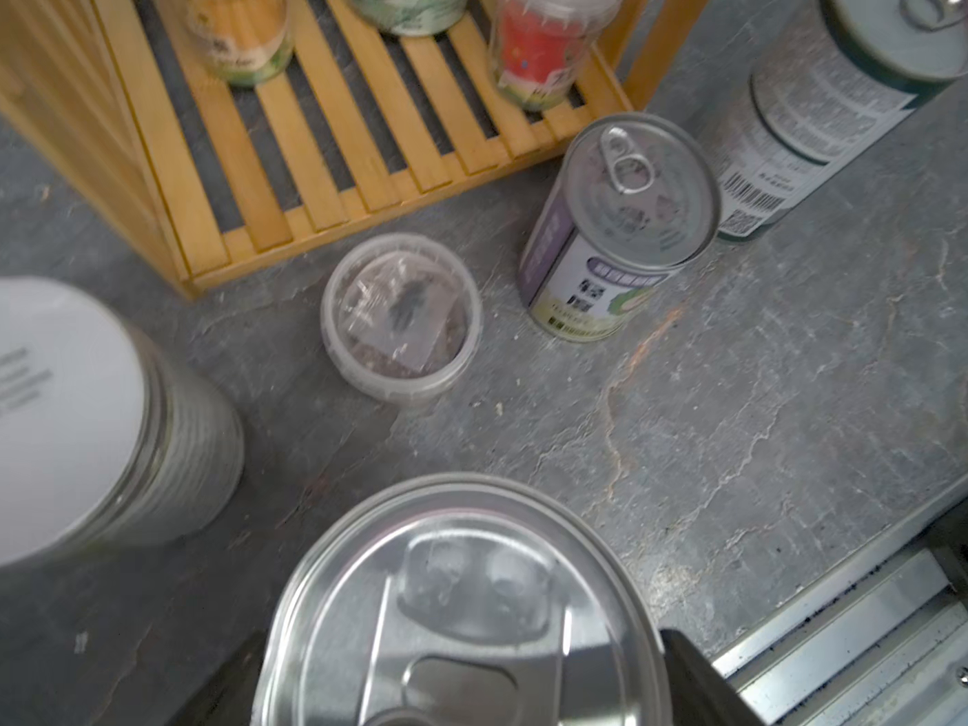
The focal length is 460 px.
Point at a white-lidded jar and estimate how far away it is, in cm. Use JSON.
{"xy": [25, 437], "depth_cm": 13.6}
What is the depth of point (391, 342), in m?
0.197
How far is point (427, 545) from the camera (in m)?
0.091
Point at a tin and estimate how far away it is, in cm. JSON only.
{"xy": [632, 211], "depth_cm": 20.4}
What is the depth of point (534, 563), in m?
0.091
